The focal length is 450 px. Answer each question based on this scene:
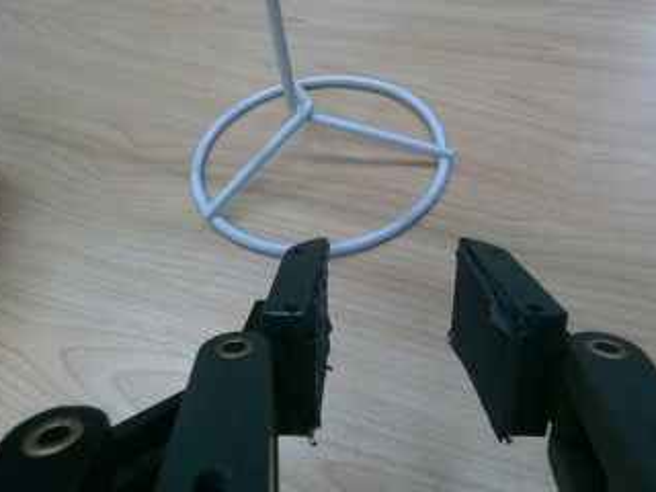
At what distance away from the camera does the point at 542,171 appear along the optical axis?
0.21 metres

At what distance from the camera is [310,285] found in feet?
0.28

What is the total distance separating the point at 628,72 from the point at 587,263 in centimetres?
15.0

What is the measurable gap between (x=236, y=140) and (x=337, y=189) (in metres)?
0.07

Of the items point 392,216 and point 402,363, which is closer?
point 402,363

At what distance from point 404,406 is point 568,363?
0.09 m

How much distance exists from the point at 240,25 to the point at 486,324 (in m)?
0.32

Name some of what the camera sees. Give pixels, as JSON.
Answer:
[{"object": "white wire rack", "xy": [320, 162]}]

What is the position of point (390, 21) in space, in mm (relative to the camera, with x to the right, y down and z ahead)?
(45, -161, 316)

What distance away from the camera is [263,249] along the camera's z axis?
20.0cm

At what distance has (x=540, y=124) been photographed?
0.23m

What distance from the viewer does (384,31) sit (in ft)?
1.01

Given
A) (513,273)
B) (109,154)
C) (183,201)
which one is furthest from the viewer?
(109,154)

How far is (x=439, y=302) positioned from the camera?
17.6 centimetres

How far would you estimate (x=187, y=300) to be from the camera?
191 millimetres

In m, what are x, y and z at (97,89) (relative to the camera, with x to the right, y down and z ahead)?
(-0.152, -0.103, 0.301)

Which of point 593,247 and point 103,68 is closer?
point 593,247

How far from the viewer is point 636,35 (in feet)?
0.90
